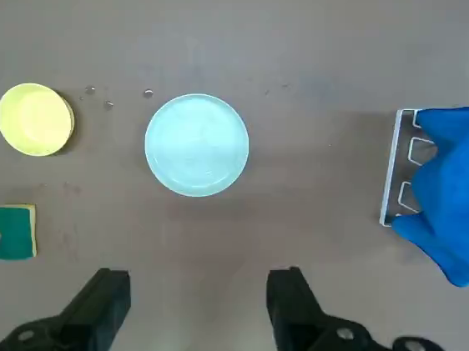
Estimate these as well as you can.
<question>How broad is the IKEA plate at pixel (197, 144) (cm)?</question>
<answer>Around 18.4 centimetres, I'd say.</answer>
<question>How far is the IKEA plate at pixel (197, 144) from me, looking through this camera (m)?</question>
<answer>Roughly 0.587 metres from the viewpoint.</answer>
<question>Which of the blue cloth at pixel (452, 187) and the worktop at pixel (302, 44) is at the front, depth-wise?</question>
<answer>The blue cloth.</answer>
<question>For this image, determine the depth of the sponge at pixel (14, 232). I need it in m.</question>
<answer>That's 0.598 metres.</answer>
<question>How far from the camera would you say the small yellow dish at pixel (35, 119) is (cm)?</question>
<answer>Roughly 56.4 centimetres.</answer>
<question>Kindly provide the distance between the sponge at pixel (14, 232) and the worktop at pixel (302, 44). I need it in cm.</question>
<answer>I'd say 62.5 centimetres.</answer>
